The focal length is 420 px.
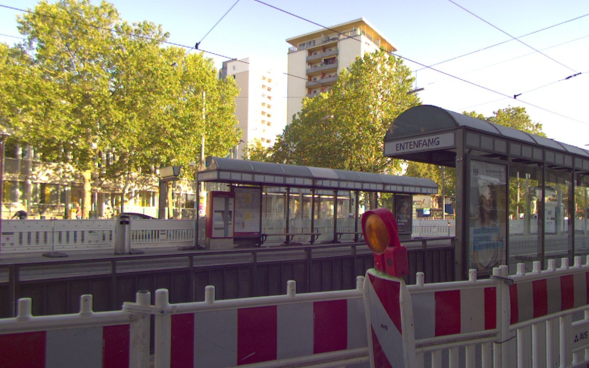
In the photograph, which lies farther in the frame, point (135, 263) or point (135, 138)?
point (135, 138)

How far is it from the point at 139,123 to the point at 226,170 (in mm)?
25400

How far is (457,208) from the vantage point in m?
6.55

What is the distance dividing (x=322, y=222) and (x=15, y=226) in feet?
37.4

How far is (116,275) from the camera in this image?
913cm

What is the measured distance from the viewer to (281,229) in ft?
56.3

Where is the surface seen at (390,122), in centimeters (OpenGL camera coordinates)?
(174, 107, -768)

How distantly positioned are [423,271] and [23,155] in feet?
133

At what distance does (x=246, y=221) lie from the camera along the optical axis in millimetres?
15835

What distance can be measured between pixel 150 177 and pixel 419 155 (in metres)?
45.3

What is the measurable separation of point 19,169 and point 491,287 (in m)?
38.0

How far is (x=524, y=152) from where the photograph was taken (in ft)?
25.8

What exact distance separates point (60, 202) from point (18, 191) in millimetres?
3691

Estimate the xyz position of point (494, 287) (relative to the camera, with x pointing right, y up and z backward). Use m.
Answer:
(3.38, -1.68, -7.06)

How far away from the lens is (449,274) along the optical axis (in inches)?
254

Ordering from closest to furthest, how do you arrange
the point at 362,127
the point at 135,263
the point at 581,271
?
the point at 581,271 → the point at 135,263 → the point at 362,127

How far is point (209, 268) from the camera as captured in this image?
34.1ft

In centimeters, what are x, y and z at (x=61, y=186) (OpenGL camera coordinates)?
(-2247, -21, -4040)

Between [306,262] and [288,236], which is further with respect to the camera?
[288,236]

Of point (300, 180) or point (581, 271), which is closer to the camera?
point (581, 271)

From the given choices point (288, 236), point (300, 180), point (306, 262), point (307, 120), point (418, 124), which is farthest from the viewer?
point (307, 120)

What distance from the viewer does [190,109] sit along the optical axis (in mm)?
32408

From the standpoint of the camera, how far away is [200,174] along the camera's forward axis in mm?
14238
